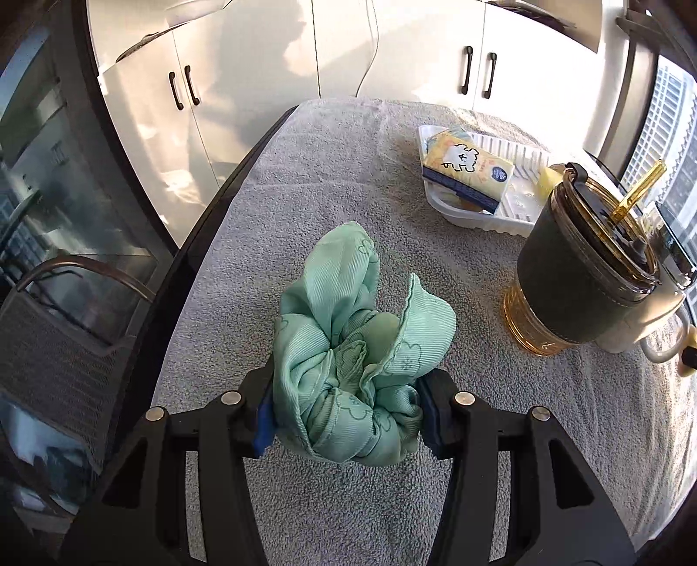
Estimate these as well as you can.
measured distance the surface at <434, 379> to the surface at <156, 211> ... 122.7cm
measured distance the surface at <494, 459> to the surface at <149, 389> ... 21.9cm
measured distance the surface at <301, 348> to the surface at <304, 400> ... 1.8cm
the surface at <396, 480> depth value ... 12.0cm
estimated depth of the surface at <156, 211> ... 91.7cm
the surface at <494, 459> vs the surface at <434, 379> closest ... the surface at <494, 459>
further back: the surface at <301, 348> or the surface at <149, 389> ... the surface at <149, 389>
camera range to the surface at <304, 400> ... 7.6cm
